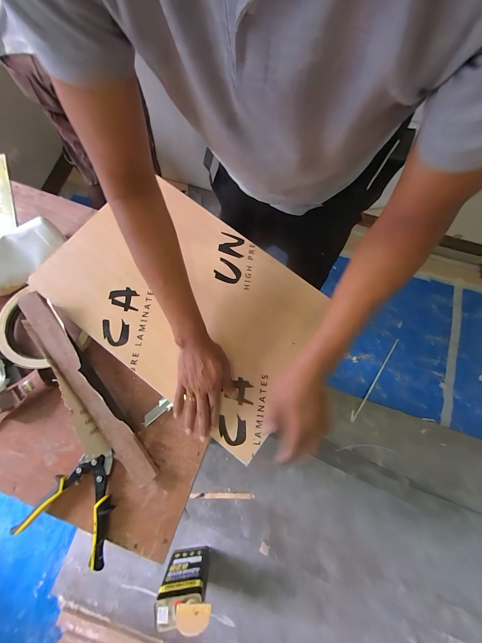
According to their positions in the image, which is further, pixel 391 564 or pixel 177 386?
pixel 391 564

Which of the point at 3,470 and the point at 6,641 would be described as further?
the point at 6,641

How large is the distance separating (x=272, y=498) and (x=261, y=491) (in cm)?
6.0

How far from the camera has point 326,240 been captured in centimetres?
64.7

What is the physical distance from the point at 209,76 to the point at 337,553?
1.542 meters

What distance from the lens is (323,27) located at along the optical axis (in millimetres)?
141

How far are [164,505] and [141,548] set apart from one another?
77mm

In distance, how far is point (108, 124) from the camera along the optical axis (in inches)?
10.46

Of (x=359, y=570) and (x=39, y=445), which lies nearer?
(x=39, y=445)

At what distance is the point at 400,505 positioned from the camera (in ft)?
3.620

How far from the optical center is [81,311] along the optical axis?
1.549ft

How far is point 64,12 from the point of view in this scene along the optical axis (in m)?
0.178

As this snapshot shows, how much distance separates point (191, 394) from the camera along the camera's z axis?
0.430 meters

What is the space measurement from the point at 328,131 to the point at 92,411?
1.776 ft

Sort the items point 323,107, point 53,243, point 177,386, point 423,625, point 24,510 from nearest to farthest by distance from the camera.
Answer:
point 323,107
point 177,386
point 53,243
point 423,625
point 24,510

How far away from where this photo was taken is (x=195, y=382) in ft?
1.372

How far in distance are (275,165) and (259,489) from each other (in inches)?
50.92

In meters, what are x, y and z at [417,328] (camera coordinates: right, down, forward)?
(1.006, 0.039, 1.338)

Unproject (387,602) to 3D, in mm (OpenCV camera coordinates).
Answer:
(631, 1212, 1012)

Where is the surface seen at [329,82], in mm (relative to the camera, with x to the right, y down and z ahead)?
(64, -174, 171)

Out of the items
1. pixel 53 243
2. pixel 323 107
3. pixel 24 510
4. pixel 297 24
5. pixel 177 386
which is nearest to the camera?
pixel 297 24

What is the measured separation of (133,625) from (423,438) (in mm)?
1561

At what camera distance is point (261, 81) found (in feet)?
0.602
